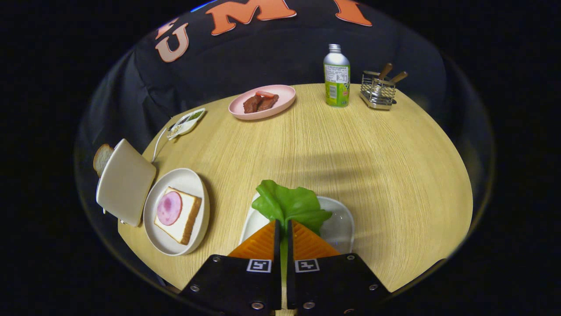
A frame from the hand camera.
Q1. How much distance separates the camera from the green lettuce leaf seen at <287, 204> (centimeters)? Digits only.
A1. 15.9

Q2. Which is further into the scene, the green-labelled metal bottle seen at <336, 77> or the white tray seen at <339, 224>?
A2. green-labelled metal bottle

Q3. Guess how far the round wooden table seen at <372, 153> is from the lens. Give it in centimeters. Digits only.
A3. 23.1

Q4. does the spot at <248, 218> sit closer to the lens than the round white plate seen at <175, 180> does
A4. yep

Q5. Any idea how far the green-labelled metal bottle seen at <336, 77> is from the green lettuce leaf seen at <287, 204> (centimeters)? Digits only.
A5. 30.7

